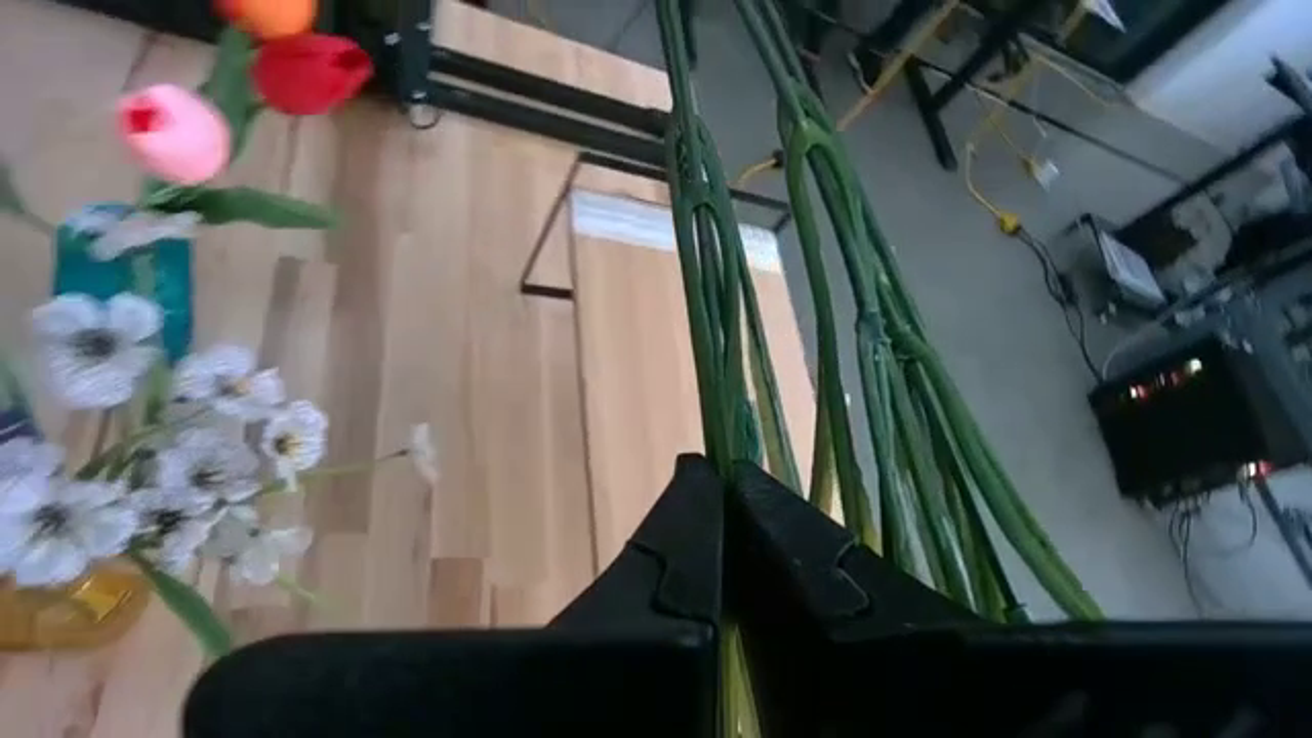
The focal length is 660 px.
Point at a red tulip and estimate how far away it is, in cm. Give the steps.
Location: (312, 70)
Opposite edges: (253, 74), (370, 74)
Apparent size = 370 - 253 = 117 px
Real size ≈ 4.4 cm
Depth = focal length × real size / apparent size = 660 × 4.4 / 117 = 24.8 cm
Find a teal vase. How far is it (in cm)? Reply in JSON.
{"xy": [97, 277], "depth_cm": 37.6}
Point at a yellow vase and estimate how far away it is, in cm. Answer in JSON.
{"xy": [74, 616], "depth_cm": 34.3}
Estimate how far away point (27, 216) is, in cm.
47.4
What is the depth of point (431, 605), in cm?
47.8
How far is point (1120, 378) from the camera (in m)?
2.568
